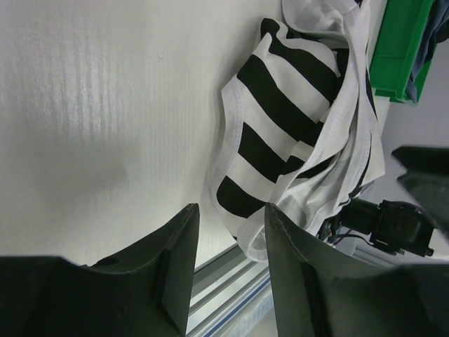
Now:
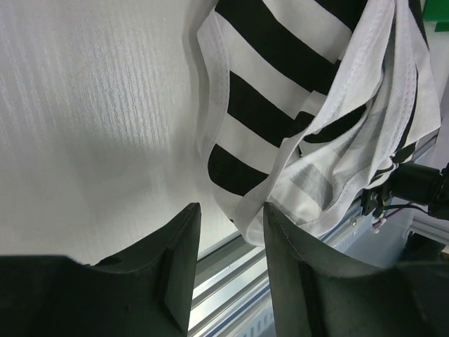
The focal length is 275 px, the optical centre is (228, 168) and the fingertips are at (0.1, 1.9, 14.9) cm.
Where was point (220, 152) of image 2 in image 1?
[228, 182]
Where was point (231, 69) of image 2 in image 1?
[245, 120]
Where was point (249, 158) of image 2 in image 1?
[250, 189]
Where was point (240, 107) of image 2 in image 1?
[248, 149]
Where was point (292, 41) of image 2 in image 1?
[288, 104]
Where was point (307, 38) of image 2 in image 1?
[299, 104]
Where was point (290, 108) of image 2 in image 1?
[283, 152]
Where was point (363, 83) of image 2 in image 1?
[336, 140]
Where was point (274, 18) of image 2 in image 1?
[277, 87]
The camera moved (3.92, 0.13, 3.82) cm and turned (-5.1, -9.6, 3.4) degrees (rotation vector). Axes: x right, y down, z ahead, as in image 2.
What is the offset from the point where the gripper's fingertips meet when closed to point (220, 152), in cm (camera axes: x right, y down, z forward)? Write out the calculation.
Match in image 1: (228, 182)
Lens distortion: small
Without the rotation = (228, 182) rotated by (5.1, 9.6, -3.4) degrees = (275, 156)
Parallax in x = 275 - 220 = 55 px
Pixels from centre = 275 - 228 = 47 px
Depth = (focal length * move right - pixels from centre * move ahead) / parallax = (275 * 3.92 - 47 * 3.82) / 55 = (1078 - 179.54) / 55 = 898.46 / 55 = 16.3 cm
Right of the camera = (x - centre x) * depth / focal length = (220 - 228) * 16.3 / 275 = -0.5 cm
Down from the camera = (y - centre y) * depth / focal length = (152 - 168) * 16.3 / 275 = -0.9 cm
From the fingertips = (right, down, depth) - fingertips = (-0.5, -0.9, 16.3) - (0.1, 1.9, 14.9) = (-0.6, -2.8, 1.4) cm
Would closing now pinch that exact spot? no
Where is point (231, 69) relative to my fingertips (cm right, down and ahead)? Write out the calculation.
Match in image 1: (245, 120)
Lens distortion: small
Without the rotation = (245, 120) rotated by (5.1, 9.6, -3.4) degrees = (289, 90)
Parallax in x = 289 - 231 = 58 px
Pixels from centre = 289 - 228 = 61 px
Depth = (focal length * move right - pixels from centre * move ahead) / parallax = (275 * 3.92 - 61 * 3.82) / 58 = (1078 - 233.02) / 58 = 844.98 / 58 = 14.6 cm
Right of the camera = (x - centre x) * depth / focal length = (231 - 228) * 14.6 / 275 = 0.2 cm
Down from the camera = (y - centre y) * depth / focal length = (69 - 168) * 14.6 / 275 = -5.3 cm
From the fingertips = (right, down, depth) - fingertips = (0.2, -5.3, 14.6) - (0.1, 1.9, 14.9) = (0.1, -7.2, -0.3) cm
Would closing now pinch that exact spot? no
